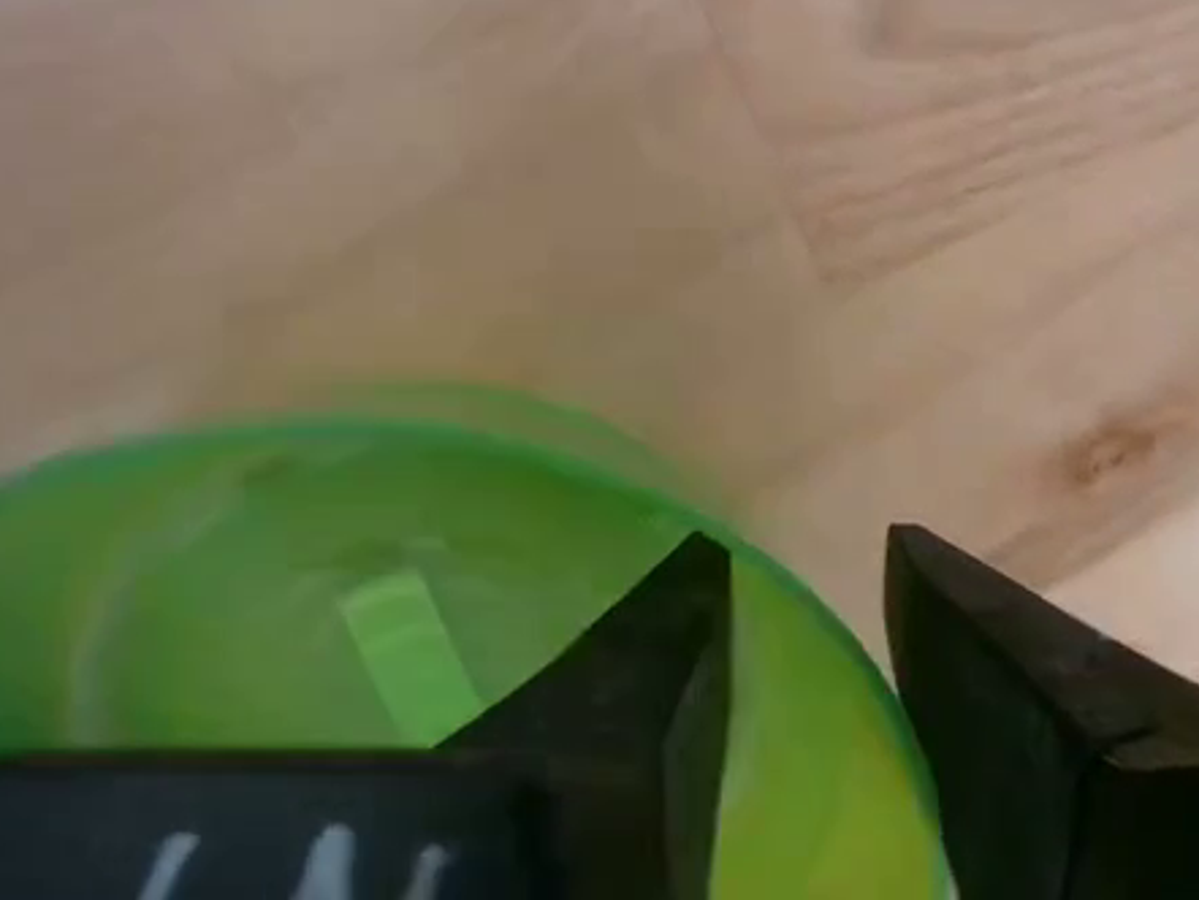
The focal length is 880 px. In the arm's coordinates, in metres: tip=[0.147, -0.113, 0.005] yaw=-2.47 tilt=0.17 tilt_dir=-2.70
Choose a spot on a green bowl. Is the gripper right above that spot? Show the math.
Green bowl: pixel (264, 605)
Where the gripper would land: (784, 518)
Gap right in the picture: about -0.070 m
Gap up in the picture: about -0.008 m
Picture right, in the arm's axes = (cos(yaw), sin(yaw)) = (cos(-2.47), sin(-2.47)) = (-0.783, -0.622)
Picture up, in the arm's axes = (-sin(yaw), cos(yaw)) = (0.622, -0.783)
Move = gap right * picture right + gap up * picture up = -0.070 * (-0.783, -0.622) + (-0.008) * (0.622, -0.783) = (0.050, 0.050) m
Target = tip + move = (0.147, -0.113) + (0.050, 0.050) = (0.197, -0.063) m
Distance to move = sqrt(0.050^2 + 0.050^2) = 0.071 m
Lined up (within 0.02 m)? 0.071 >= 0.02, so no
